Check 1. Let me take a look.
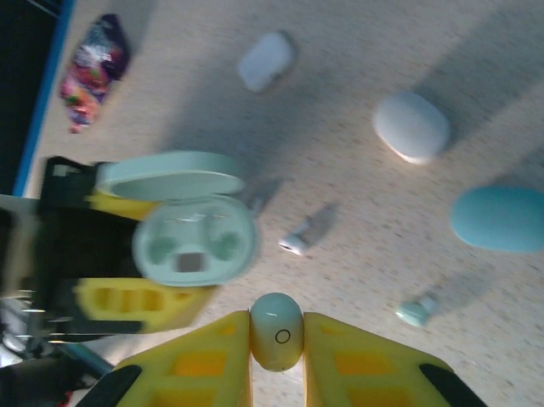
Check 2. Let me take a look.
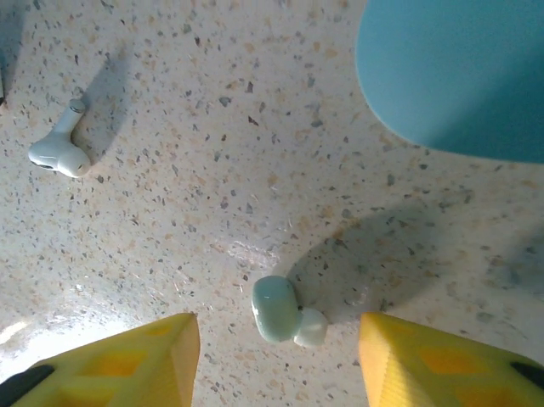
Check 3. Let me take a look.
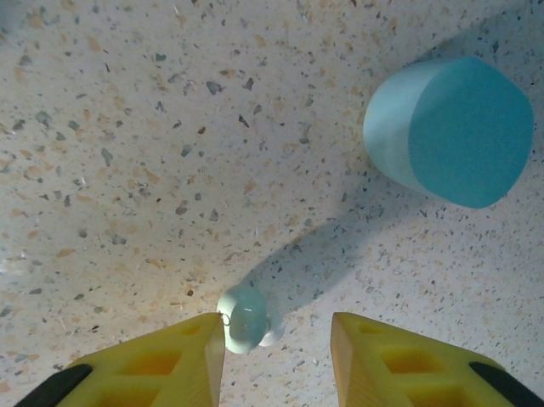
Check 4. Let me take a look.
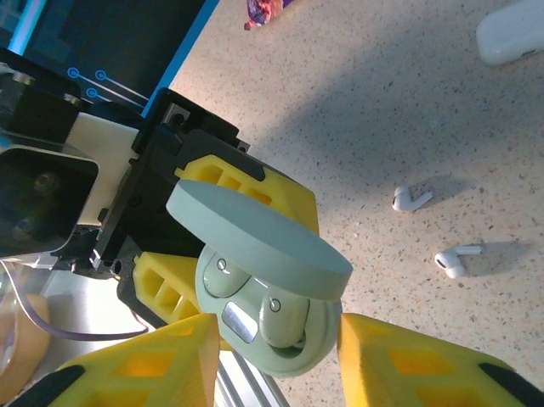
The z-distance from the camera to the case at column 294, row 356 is 10.2 centimeters.
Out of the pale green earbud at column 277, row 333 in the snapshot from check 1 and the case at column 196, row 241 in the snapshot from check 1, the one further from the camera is the case.
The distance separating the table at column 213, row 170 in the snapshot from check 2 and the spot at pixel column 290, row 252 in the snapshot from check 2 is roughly 3.8 centimeters.
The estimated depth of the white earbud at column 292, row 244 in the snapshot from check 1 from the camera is 29.1 centimeters.
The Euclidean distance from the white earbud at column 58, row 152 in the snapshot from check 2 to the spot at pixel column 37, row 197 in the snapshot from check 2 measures 4.6 centimeters.
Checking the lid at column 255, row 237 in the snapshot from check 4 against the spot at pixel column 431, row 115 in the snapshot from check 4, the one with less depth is the lid at column 255, row 237 in the snapshot from check 4.
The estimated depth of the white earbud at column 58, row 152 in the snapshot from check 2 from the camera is 13.3 centimeters.
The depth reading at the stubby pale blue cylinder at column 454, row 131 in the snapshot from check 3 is 9.5 centimeters.
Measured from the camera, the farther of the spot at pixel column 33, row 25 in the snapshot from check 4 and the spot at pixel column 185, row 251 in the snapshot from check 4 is the spot at pixel column 33, row 25 in the snapshot from check 4.
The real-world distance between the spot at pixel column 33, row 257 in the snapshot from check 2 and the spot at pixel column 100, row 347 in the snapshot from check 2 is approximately 14.2 centimeters.
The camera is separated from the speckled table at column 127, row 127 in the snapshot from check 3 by 8.2 centimeters.
